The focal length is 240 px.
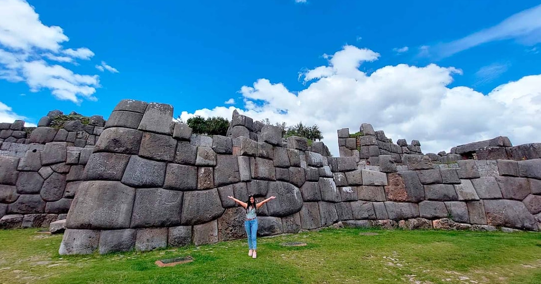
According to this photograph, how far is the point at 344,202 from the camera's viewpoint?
9694 mm

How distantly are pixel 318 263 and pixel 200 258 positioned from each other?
2176mm

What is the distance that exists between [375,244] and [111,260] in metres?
5.74

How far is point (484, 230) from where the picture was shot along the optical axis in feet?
28.4

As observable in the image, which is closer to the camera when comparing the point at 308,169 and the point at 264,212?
the point at 264,212

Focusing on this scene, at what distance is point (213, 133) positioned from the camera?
30327 millimetres

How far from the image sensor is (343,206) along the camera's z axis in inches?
379

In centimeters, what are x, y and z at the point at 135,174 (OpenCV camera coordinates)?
(-314, 75, 551)

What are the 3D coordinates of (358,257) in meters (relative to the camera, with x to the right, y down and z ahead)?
(1.72, 2.29, 4.84)

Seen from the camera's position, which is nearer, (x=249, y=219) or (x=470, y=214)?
(x=249, y=219)

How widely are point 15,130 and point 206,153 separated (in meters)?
11.8

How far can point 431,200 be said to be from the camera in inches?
371

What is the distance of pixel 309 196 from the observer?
880cm

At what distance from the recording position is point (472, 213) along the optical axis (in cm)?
898

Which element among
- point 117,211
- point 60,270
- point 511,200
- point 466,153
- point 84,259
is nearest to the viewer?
point 60,270

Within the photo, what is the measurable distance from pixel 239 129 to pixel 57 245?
5656 mm

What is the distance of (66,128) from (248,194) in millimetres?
8784

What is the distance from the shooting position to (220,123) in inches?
1245

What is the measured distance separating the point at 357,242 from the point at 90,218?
6112mm

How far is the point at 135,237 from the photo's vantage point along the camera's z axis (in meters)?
5.14

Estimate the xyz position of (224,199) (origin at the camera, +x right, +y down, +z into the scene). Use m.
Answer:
(-1.27, 1.57, 6.52)

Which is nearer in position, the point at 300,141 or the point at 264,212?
the point at 264,212

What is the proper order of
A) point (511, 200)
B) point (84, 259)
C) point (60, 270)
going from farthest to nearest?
point (511, 200) > point (84, 259) > point (60, 270)
